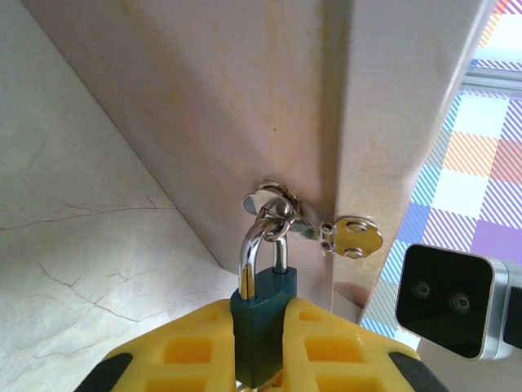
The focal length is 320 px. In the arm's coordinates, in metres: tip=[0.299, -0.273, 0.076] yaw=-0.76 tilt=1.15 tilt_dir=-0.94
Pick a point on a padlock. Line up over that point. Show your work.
Padlock: at (261, 309)
Going straight down, the gripper lands at: (110, 259)
Offset right in the picture ≈ -0.005 m, after correcting for the viewing angle (in raw pixels, the point is right of the landing spot)
Offset up in the picture ≈ 0.014 m, after correcting for the viewing angle (in raw pixels, the point is below the landing spot)
Picture right, in the arm's axes = (cos(yaw), sin(yaw)) = (cos(-0.76), sin(-0.76)) = (0.725, -0.689)
Picture up, in the arm's axes = (-sin(yaw), cos(yaw)) = (0.689, 0.725)
Move = offset right · picture right + offset up · picture up = -0.005 · (0.725, -0.689) + 0.014 · (0.689, 0.725) = (0.006, 0.014) m
New position = tip + move = (0.299, -0.273) + (0.006, 0.014) = (0.305, -0.259) m
Length of the move = √(0.006² + 0.014²) = 0.015 m
Lined up to begin with (within 0.02 m)? 0.015 < 0.02, so yes
